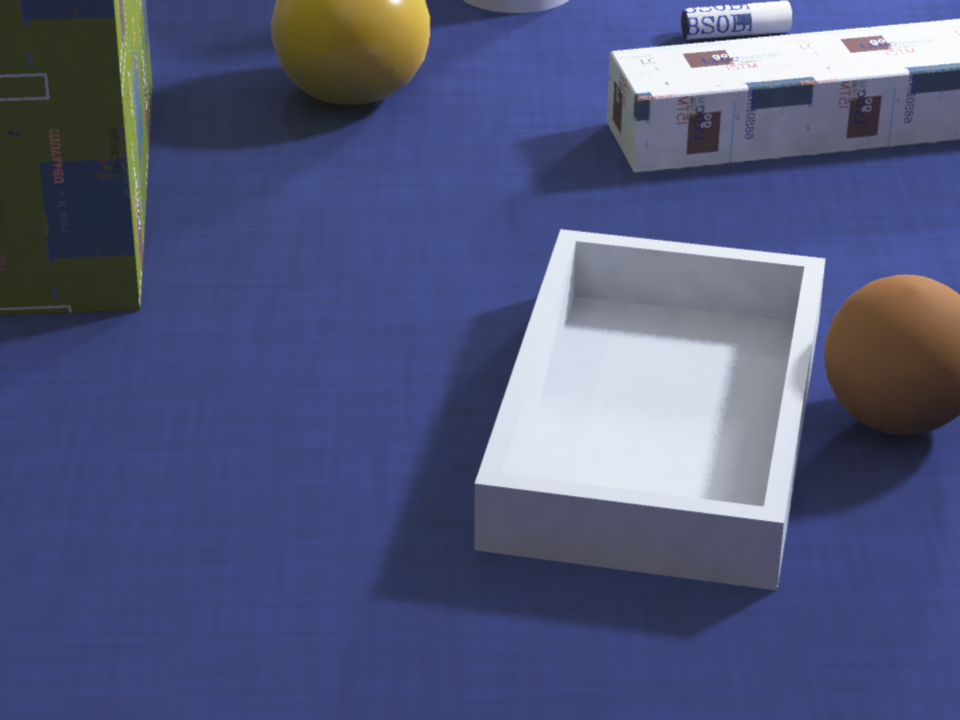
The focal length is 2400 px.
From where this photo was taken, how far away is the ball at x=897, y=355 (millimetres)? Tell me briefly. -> I'd estimate 825mm.
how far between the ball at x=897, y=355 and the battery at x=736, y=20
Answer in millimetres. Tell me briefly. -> The distance is about 330mm.
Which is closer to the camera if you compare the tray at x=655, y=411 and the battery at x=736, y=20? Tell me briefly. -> That would be the tray.
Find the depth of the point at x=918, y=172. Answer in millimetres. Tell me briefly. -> 1018mm from the camera.
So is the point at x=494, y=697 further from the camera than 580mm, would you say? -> yes
